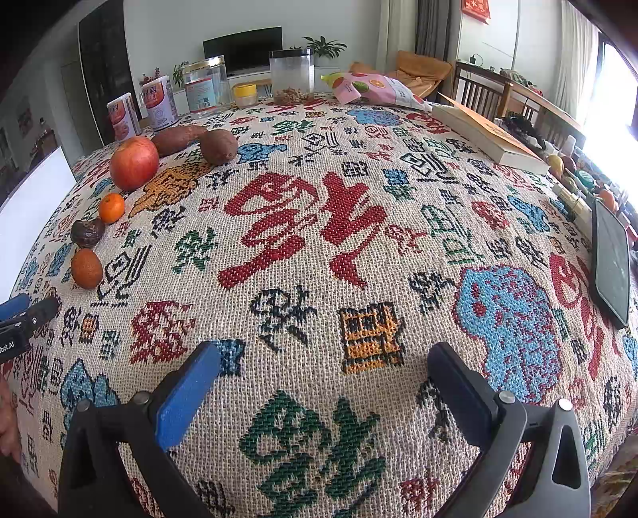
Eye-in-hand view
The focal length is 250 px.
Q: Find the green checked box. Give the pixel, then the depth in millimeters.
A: No green checked box visible
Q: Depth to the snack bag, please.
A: Around 340 millimeters
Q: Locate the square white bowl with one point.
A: Not in this picture
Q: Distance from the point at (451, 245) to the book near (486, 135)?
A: Around 256 millimeters
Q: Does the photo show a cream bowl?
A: No
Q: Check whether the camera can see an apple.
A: Yes
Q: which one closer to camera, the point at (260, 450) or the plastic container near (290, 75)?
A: The point at (260, 450)
